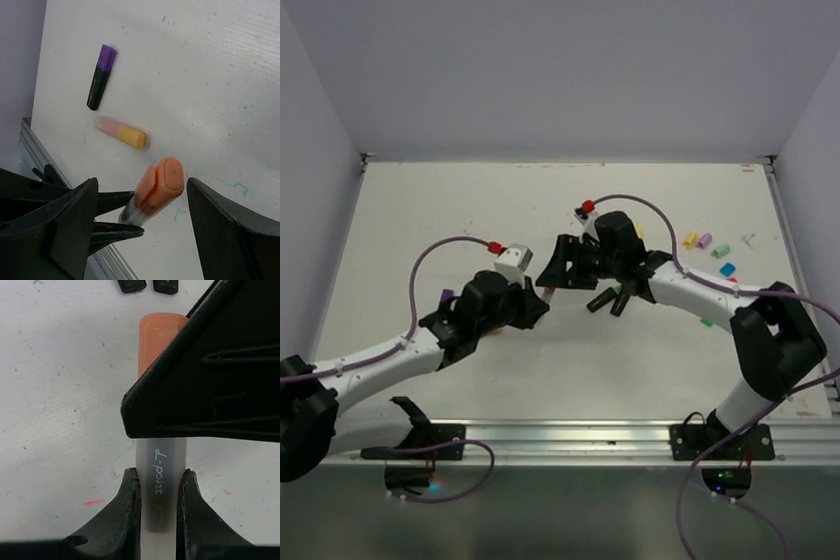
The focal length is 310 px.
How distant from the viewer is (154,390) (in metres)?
0.098

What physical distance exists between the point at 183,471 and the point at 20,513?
141mm

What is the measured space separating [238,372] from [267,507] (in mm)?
234

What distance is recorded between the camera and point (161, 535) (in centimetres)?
13.3

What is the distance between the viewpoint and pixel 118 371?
262 mm

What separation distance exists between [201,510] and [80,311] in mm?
216

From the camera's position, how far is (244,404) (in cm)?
8.8

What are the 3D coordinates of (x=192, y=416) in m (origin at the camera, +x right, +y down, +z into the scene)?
(0.017, -0.001, 0.096)

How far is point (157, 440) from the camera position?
0.427 ft

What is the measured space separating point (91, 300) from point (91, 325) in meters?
0.022

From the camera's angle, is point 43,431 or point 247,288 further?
point 43,431

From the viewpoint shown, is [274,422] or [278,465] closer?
[274,422]

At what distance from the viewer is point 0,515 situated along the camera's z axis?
221 millimetres

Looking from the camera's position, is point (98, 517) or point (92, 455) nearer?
point (98, 517)

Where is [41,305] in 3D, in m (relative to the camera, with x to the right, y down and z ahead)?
(-0.076, -0.089, 0.255)

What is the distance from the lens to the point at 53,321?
255mm

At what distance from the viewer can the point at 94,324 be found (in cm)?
26.4

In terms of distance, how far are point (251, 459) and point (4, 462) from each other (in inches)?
8.10

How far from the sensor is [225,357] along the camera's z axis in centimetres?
8.5

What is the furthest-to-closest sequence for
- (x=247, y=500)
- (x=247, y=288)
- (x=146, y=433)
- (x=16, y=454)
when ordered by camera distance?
(x=247, y=500)
(x=16, y=454)
(x=146, y=433)
(x=247, y=288)

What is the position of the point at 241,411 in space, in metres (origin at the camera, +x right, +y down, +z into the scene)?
(0.031, -0.003, 0.089)

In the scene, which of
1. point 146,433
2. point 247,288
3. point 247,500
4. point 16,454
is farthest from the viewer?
point 247,500

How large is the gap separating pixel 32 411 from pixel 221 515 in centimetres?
18.5
